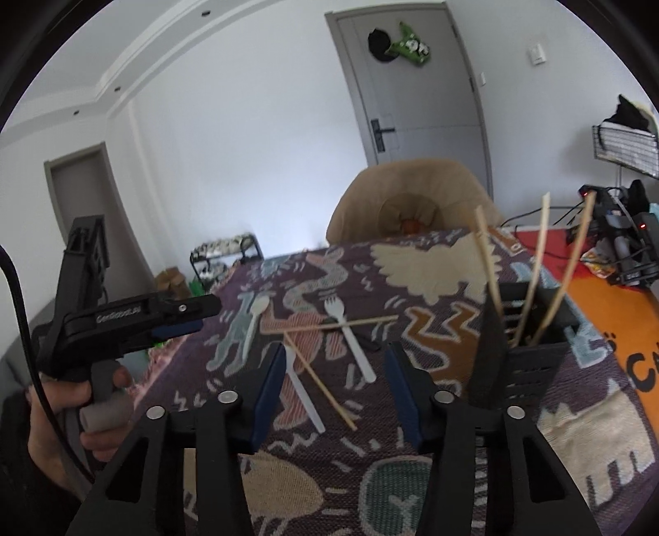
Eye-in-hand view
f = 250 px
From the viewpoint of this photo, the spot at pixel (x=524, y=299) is 153 millimeters away.
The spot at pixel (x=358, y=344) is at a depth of 309 millimeters.
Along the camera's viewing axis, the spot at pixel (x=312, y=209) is 1789 millimeters out.
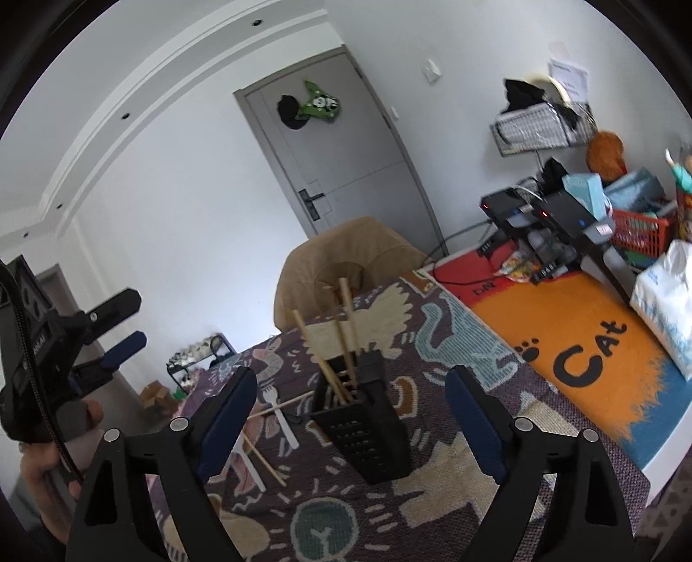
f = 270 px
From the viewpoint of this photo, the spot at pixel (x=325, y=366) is 239 millimeters away.
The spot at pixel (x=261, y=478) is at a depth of 279 millimeters.
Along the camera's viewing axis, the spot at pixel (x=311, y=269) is 876 millimeters out.
